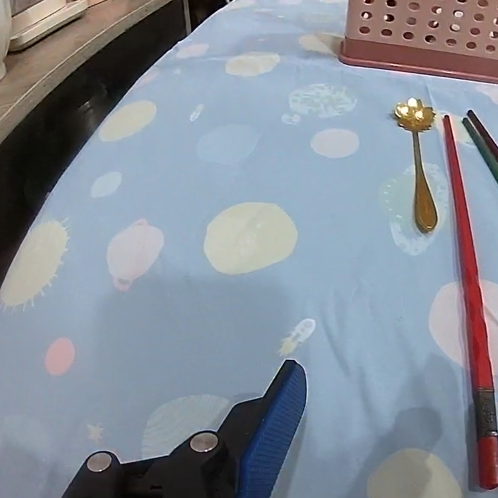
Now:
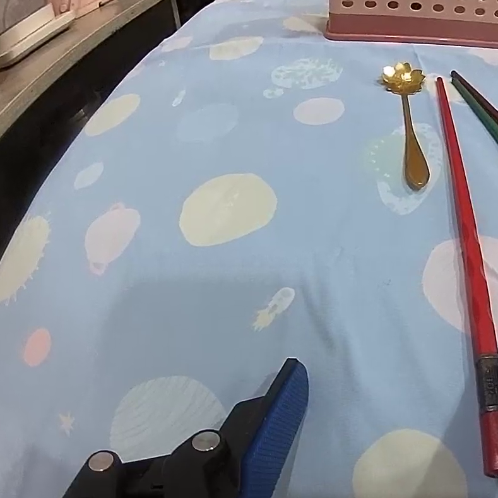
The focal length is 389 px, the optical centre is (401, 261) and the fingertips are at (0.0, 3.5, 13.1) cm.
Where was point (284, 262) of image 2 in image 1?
[306, 294]
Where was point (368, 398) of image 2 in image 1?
[379, 422]
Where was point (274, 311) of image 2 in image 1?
[297, 339]
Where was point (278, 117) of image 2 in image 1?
[296, 146]
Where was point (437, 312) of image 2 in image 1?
[441, 348]
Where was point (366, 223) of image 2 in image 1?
[380, 262]
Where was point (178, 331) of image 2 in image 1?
[207, 352]
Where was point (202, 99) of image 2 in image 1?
[220, 117]
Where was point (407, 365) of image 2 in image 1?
[415, 394]
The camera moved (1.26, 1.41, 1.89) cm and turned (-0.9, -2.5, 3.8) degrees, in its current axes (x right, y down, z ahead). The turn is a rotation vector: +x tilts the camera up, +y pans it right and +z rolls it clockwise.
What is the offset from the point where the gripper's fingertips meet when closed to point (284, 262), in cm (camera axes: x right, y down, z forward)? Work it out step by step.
Match in image 1: (306, 294)
Lens distortion: small
With the camera's turn undone = (306, 294) rotated by (0.9, 2.5, -3.8) degrees = (326, 293)
Disparity in x = 326 - 284 = 42 px
Pixels from centre = 326 - 401 = -75 px
Depth = (focal length * move right - pixels from centre * move ahead) / disparity = (389 * 1.26 - (-75) * 1.89) / 42 = (490.14 - (-141.75)) / 42 = 631.89 / 42 = 15.0 cm
Right of the camera ~ -4.7 cm
Down from the camera ~ 0.0 cm
From the fingertips = (right, down, depth) - fingertips = (-4.7, 0.0, 15.0) - (0.0, 3.5, 13.1) = (-4.7, -3.5, 1.9) cm
Between the fingers? no
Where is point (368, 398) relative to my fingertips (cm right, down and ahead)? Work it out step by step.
Match in image 1: (379, 422)
Lens distortion: significant, but it mostly cancels in the depth
With the camera's turn undone = (379, 422) rotated by (0.9, 2.5, -3.8) degrees = (407, 415)
Disparity in x = 407 - 368 = 39 px
Pixels from centre = 407 - 401 = 6 px
Depth = (focal length * move right - pixels from centre * move ahead) / disparity = (389 * 1.26 - 6 * 1.89) / 39 = (490.14 - 11.34) / 39 = 478.8 / 39 = 12.3 cm
Right of the camera ~ -1.1 cm
Down from the camera ~ 4.6 cm
From the fingertips = (right, down, depth) - fingertips = (-1.1, 4.6, 12.3) - (0.0, 3.5, 13.1) = (-1.1, 1.1, -0.8) cm
Between the fingers? yes
